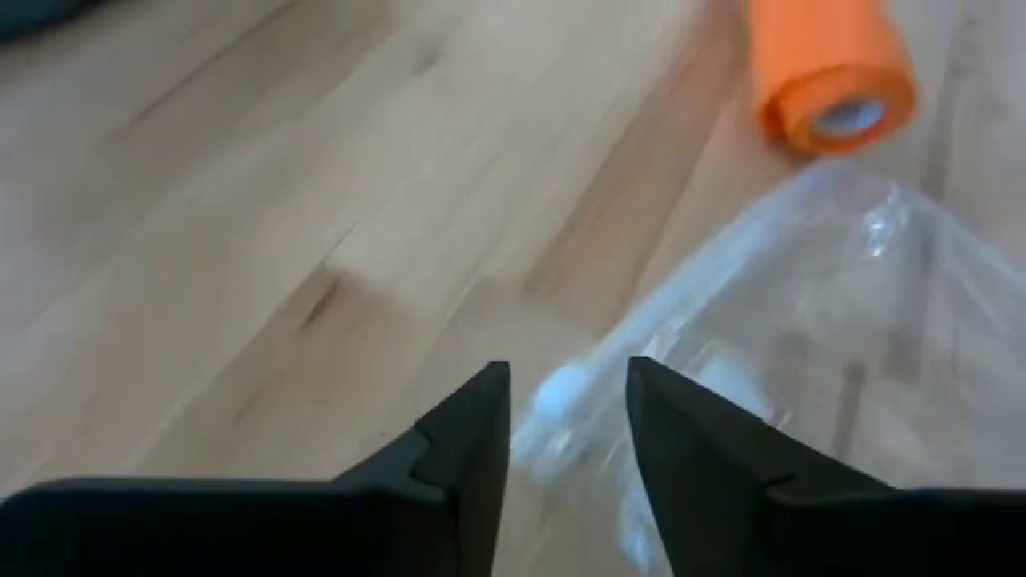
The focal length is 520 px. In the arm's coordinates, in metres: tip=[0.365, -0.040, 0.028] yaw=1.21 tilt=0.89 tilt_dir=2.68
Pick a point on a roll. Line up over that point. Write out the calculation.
Roll: pixel (831, 66)
Spot straight below the gripper: (538, 432)
Gap right in the image ~ 0.093 m
Gap up in the image ~ 0.111 m
Image right, in the arm's axes = (cos(yaw), sin(yaw)) = (cos(1.21), sin(1.21)) = (0.353, 0.936)
Image up, in the arm's axes = (-sin(yaw), cos(yaw)) = (-0.936, 0.353)
Move = gap right * image right + gap up * image up = 0.093 * (0.353, 0.936) + 0.111 * (-0.936, 0.353) = (-0.071, 0.126) m
Goal = tip + move = (0.365, -0.040) + (-0.071, 0.126) = (0.294, 0.086) m
Distance to move = sqrt((-0.071)**2 + 0.126**2) = 0.145 m
Already lined up (within 0.02 m)? 0.145 >= 0.02, so no
